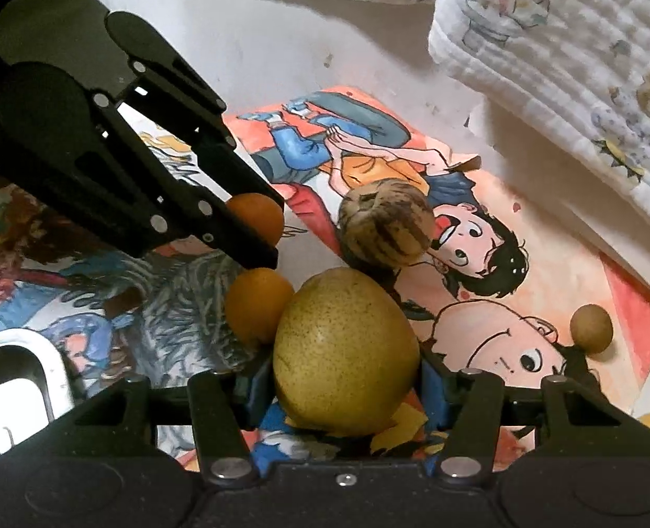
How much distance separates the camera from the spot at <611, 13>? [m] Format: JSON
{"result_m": 0.130}
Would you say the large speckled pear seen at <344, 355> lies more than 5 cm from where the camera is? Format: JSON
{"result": true}
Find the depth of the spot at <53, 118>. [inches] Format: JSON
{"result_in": 4.1}
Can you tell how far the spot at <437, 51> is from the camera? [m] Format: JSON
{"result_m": 0.196}
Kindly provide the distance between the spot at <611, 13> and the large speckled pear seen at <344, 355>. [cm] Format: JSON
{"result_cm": 21.3}
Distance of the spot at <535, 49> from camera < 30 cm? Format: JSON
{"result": true}
